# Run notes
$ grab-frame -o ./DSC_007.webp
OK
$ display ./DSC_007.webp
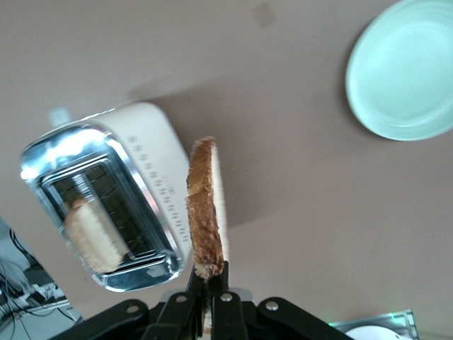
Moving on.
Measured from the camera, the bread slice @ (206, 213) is 14 centimetres away.
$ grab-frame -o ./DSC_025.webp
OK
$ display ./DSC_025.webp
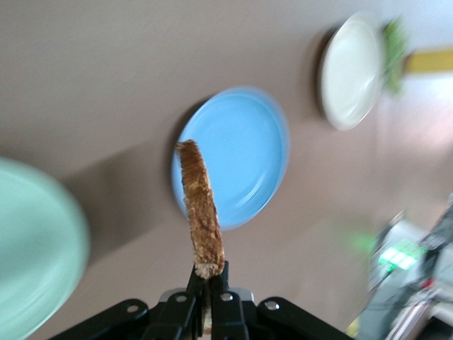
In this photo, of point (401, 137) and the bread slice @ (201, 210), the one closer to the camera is the bread slice @ (201, 210).
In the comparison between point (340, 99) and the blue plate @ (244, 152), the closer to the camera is the blue plate @ (244, 152).
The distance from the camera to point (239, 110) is 40 centimetres.
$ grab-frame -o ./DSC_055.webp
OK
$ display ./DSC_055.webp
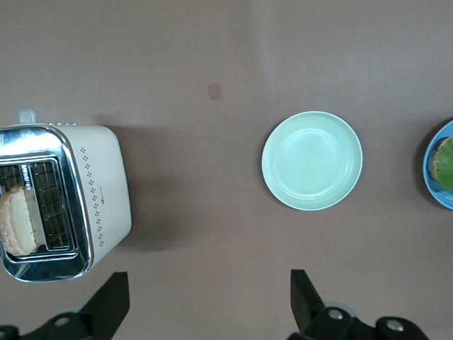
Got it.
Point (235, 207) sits 59 centimetres from the camera.
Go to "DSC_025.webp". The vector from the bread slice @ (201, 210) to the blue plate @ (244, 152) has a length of 29 centimetres.
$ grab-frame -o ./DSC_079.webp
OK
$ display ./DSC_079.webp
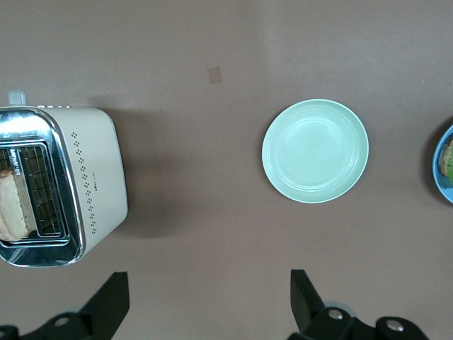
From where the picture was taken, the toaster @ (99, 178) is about 47 centimetres away.
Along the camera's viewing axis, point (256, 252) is 60 centimetres out.
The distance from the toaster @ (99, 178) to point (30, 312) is 48 centimetres.
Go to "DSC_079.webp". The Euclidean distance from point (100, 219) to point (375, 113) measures 54 centimetres.
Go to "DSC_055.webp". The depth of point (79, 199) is 41 centimetres.
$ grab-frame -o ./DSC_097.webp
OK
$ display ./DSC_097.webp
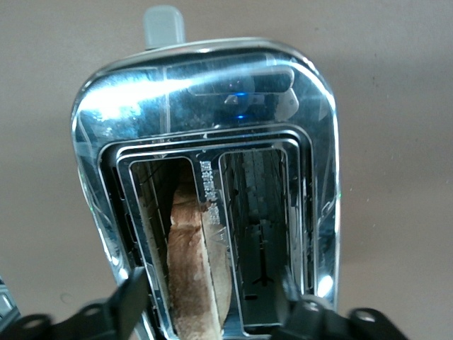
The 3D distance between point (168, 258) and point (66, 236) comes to 33 centimetres.
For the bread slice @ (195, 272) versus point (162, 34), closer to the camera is the bread slice @ (195, 272).
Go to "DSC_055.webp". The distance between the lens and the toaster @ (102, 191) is 47 centimetres.
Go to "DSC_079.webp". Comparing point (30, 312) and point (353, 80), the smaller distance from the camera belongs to point (353, 80).
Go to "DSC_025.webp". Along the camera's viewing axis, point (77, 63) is 27 centimetres out.
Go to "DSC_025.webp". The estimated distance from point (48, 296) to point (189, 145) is 26 centimetres.
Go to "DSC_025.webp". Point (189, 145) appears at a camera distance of 17 centimetres.
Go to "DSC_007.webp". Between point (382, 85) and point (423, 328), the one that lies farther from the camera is point (423, 328).
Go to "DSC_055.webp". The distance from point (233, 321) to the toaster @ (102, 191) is 42 centimetres.
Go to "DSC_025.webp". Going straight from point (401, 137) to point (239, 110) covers 61 centimetres.
